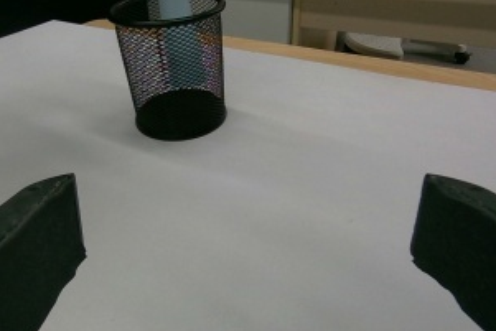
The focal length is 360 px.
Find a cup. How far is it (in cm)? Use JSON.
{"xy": [168, 46], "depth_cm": 25.1}
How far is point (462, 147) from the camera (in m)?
0.264
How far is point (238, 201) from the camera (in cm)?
23.4
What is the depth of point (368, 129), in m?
0.292
